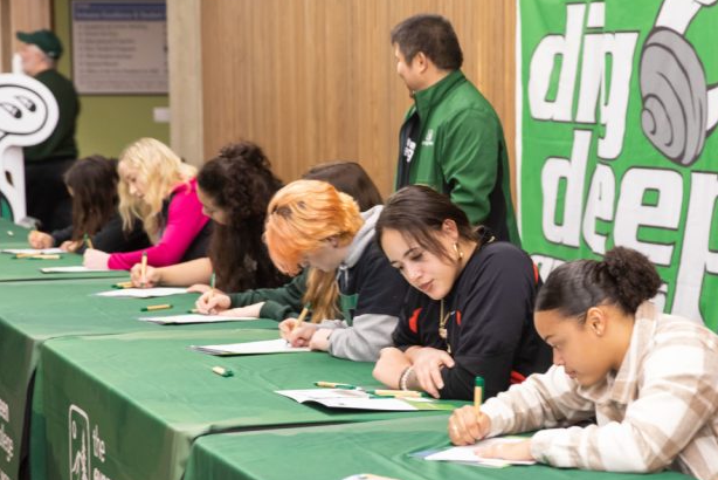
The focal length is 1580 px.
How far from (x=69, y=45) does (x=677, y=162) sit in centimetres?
889

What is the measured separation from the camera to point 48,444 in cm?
437

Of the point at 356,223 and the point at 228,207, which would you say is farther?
the point at 228,207

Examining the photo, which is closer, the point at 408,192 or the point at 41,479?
the point at 408,192

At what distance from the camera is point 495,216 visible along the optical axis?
17.7 ft

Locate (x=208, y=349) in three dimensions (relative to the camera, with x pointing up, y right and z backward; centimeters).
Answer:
(-30, -41, -431)

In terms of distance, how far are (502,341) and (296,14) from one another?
597 cm

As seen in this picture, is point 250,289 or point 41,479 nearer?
point 41,479

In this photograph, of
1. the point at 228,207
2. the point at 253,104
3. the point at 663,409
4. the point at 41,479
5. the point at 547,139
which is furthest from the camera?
the point at 253,104

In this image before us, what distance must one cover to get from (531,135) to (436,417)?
3340mm

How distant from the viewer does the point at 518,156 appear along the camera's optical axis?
264 inches

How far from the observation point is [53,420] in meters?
4.32

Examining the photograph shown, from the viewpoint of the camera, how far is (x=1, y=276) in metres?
6.00

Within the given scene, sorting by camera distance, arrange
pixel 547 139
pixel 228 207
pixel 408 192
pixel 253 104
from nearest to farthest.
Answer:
pixel 408 192 < pixel 228 207 < pixel 547 139 < pixel 253 104

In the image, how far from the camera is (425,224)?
3.58 metres

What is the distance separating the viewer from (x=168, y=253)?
6.23 meters

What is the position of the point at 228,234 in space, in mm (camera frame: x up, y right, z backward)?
(18, -443, -5385)

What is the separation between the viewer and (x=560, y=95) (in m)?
6.36

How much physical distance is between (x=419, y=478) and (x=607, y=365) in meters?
0.41

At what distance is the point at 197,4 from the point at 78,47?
9.44ft

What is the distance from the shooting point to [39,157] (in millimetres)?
9414

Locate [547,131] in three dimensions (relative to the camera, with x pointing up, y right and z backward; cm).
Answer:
(44, 77, -647)

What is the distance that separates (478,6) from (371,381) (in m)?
3.56
